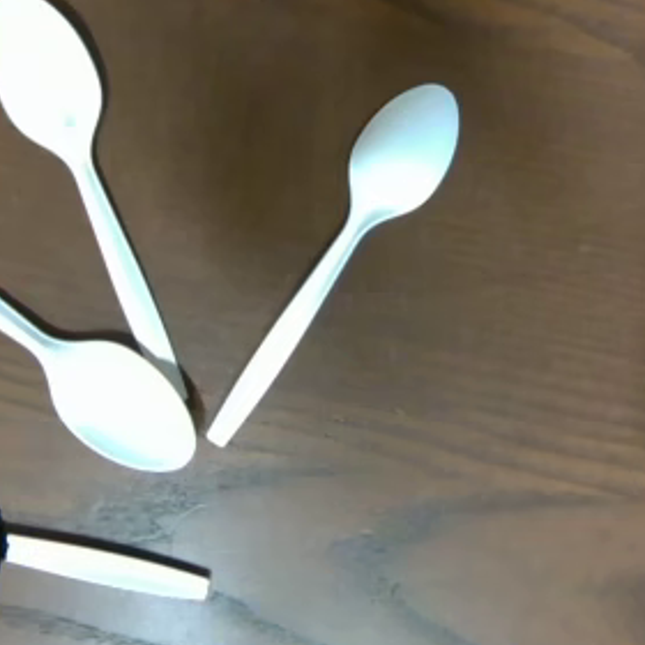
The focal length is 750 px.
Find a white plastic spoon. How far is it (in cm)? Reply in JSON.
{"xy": [404, 153], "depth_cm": 30.3}
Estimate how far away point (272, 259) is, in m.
0.298
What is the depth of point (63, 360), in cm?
28.3
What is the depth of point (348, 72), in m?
0.308
